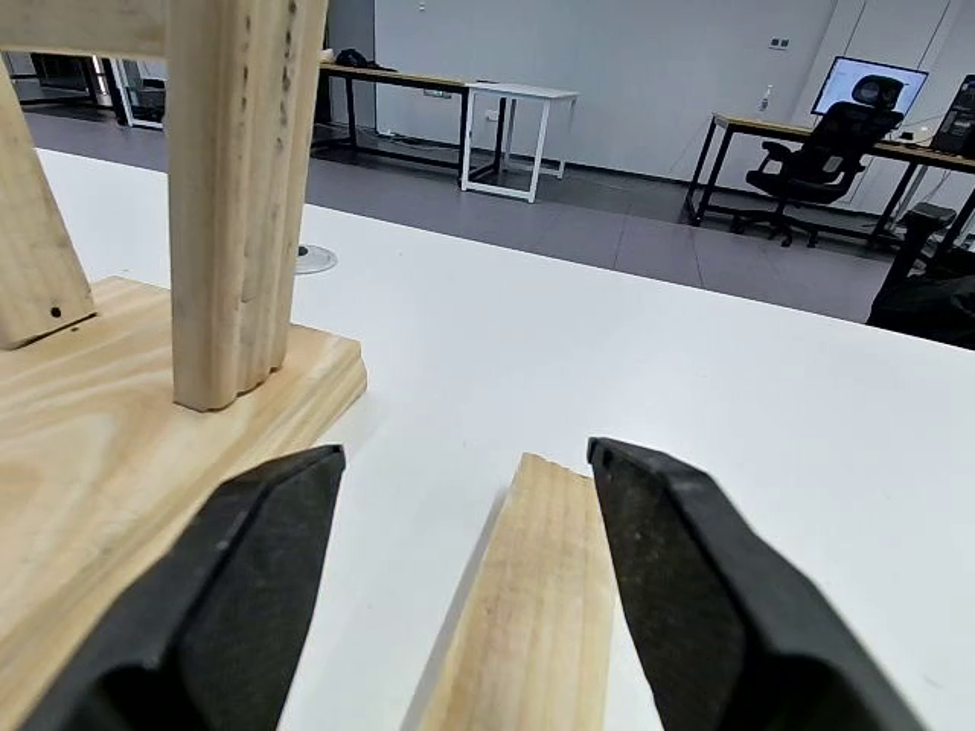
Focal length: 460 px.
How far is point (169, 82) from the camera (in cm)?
10.6
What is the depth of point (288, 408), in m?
0.163
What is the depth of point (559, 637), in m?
0.115
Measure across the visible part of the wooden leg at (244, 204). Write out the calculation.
True span: about 3.5 cm
Edges: (171, 204), (302, 204)
Span in pixels = 302 - 171 = 131 px
